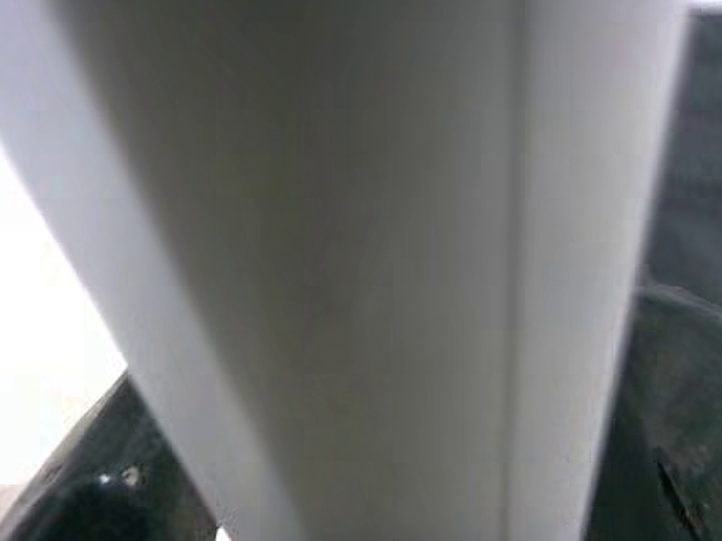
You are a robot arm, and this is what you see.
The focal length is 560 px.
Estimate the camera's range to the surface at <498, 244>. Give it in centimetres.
Maybe 4.4 cm.
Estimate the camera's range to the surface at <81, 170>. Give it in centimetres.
Maybe 4.7 cm.
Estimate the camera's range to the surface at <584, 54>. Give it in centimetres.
Maybe 5.2 cm.
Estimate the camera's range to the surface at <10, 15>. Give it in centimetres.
Maybe 4.5 cm.
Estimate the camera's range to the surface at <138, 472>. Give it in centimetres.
Maybe 5.6 cm.
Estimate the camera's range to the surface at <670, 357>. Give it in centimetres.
Maybe 5.8 cm.
